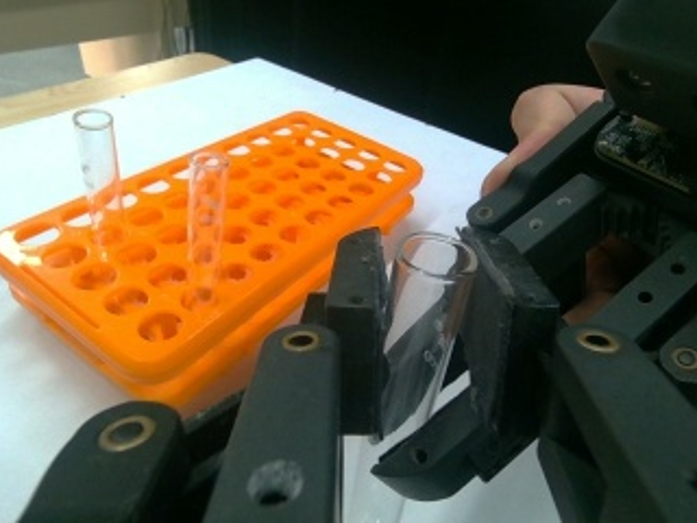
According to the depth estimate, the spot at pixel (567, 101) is 155 millimetres from the camera.
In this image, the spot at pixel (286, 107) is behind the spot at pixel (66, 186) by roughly 152 millimetres.
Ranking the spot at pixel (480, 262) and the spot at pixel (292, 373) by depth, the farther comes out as the spot at pixel (480, 262).
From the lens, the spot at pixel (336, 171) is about 324 millimetres away.
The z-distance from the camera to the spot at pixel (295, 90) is 543 millimetres.
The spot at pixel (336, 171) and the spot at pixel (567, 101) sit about 188 millimetres from each other.
